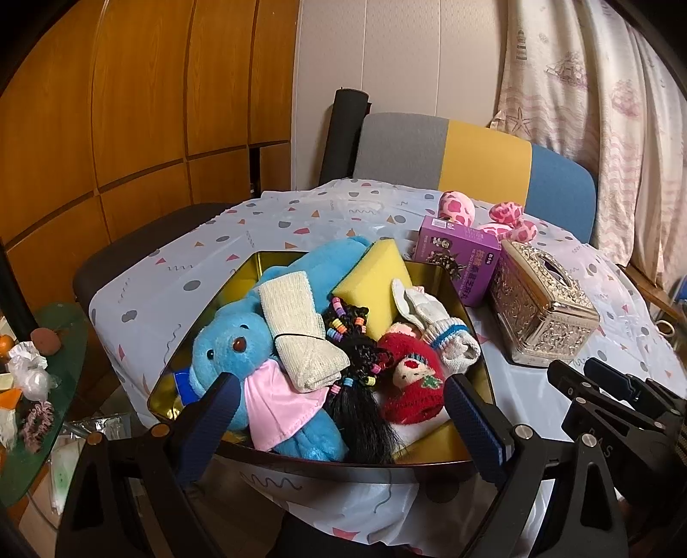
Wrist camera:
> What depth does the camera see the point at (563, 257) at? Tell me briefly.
Approximately 21.5 inches.
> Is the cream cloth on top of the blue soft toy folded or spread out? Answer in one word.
Folded
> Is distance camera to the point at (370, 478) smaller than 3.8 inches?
no
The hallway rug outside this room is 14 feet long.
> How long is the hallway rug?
14 feet
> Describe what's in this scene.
A gold tray of soft toys and other items, including a fluffy blue toy, a yellow block and a red knitted figure, sits on a table with a patterned cover. Beside it are a purple box, an ornate metallic box and a pink spotted toy. Behind the table are a grey, yellow and blue backrest, wooden panels and a curtain, and black gripper parts show at the front.
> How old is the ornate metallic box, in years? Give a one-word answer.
Unknown
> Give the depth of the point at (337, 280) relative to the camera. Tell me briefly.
Roughly 10.8 inches.
